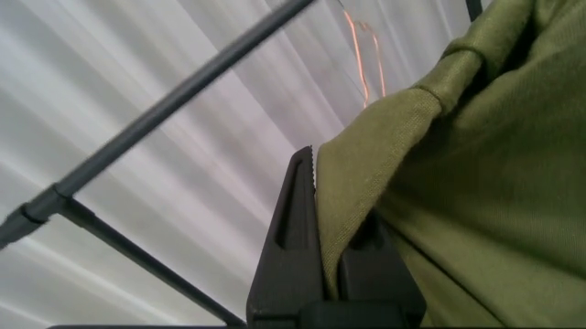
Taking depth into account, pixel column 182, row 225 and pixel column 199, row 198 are 13 cm apart.
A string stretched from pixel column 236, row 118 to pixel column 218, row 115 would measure 7 cm.
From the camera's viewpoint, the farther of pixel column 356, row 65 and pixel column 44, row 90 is pixel column 356, row 65.
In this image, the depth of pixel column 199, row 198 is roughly 111 cm.
